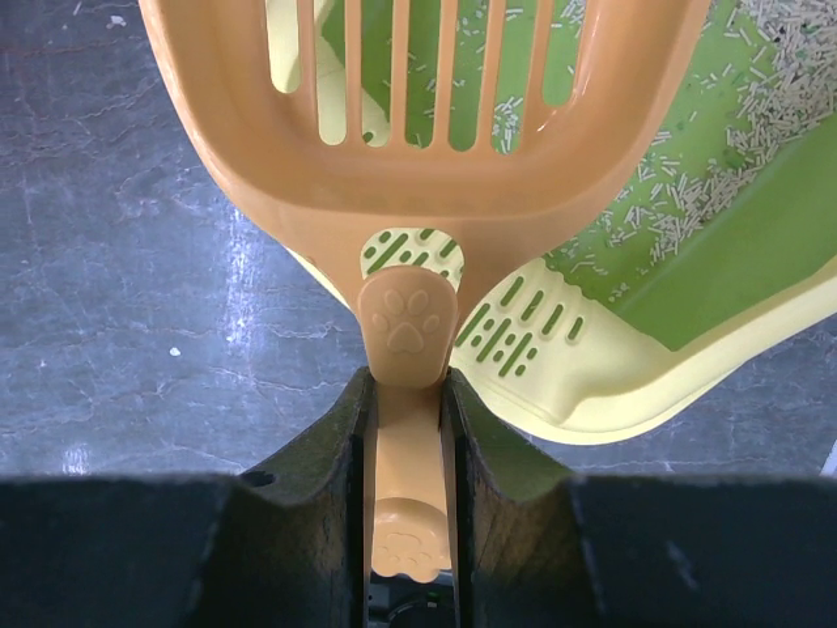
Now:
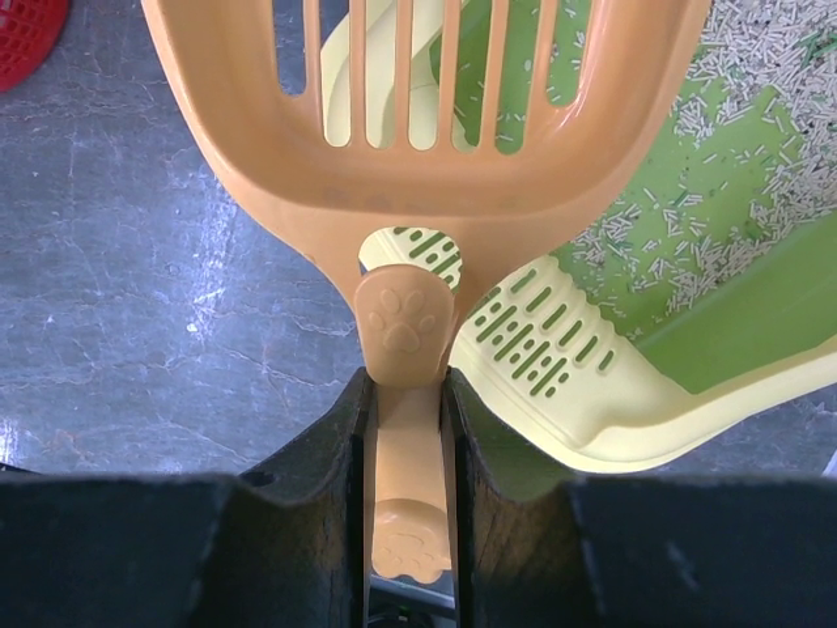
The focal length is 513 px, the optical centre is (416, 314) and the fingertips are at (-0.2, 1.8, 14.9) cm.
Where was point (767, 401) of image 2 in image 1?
[763, 342]
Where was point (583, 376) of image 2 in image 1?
[553, 348]
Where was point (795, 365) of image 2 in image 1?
[791, 298]
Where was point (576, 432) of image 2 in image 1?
[553, 407]
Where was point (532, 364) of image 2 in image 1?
[496, 344]
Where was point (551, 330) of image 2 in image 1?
[510, 306]
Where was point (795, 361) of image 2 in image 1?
[791, 294]
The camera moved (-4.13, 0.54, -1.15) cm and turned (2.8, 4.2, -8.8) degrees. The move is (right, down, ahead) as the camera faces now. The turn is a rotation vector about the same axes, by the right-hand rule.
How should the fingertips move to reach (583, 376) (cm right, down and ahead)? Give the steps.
In image 1: (553, 348)
Lens distortion: small
Corrected for the turn = (553, 348) rotated by (-2.8, -4.2, 8.8) degrees = (506, 390)
Disparity in x = 506 − 583 = -77 px
Pixels from centre = 506 − 416 = 90 px
Depth = (focal length × move right − pixels from centre × move ahead) ÷ disparity = (513 × (-4.13) − 90 × (-1.15)) ÷ (-77) = (-2118.69 − (-103.5)) ÷ (-77) = -2015.19 ÷ (-77) = 26.2 cm
Right of the camera = (x − centre x) × depth ÷ focal length = (583 − 416) × 26.2 ÷ 513 = 8.5 cm
Down from the camera = (y − centre y) × depth ÷ focal length = (376 − 314) × 26.2 ÷ 513 = 3.2 cm
From the fingertips = (right, down, depth) − fingertips = (8.5, 3.2, 26.2) − (-0.2, 1.8, 14.9) = (8.7, 1.4, 11.3) cm
Would the fingertips close on that exact spot? no
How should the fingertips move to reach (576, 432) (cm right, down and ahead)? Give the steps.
In image 1: (553, 407)
Lens distortion: small
Corrected for the turn = (553, 407) rotated by (-2.8, -4.2, 8.8) degrees = (497, 448)
Disparity in x = 497 − 576 = -79 px
Pixels from centre = 497 − 416 = 81 px
Depth = (focal length × move right − pixels from centre × move ahead) ÷ disparity = (513 × (-4.13) − 81 × (-1.15)) ÷ (-79) = (-2118.69 − (-93.15)) ÷ (-79) = -2025.54 ÷ (-79) = 25.6 cm
Right of the camera = (x − centre x) × depth ÷ focal length = (576 − 416) × 25.6 ÷ 513 = 8.0 cm
Down from the camera = (y − centre y) × depth ÷ focal length = (432 − 314) × 25.6 ÷ 513 = 5.9 cm
From the fingertips = (right, down, depth) − fingertips = (8.0, 5.9, 25.6) − (-0.2, 1.8, 14.9) = (8.2, 4.1, 10.7) cm
Would the fingertips close on that exact spot? no
